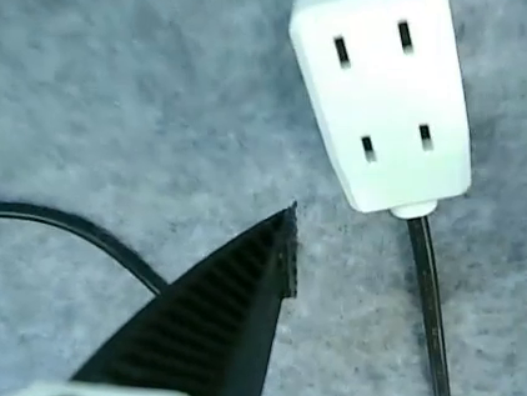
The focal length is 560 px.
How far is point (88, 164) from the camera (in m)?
0.14
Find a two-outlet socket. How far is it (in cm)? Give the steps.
Pixel: (384, 86)
Edges: (314, 111), (459, 74)
Size in pixels = √((459 - 314)² + (111 - 74)²) = 150 px
Actual size ≈ 2.6 cm
Distance = focal length × actual size / size in pixels = 560 × 2.6 / 150 = 9.7 cm
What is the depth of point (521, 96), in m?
0.12
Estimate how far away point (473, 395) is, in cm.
17.6
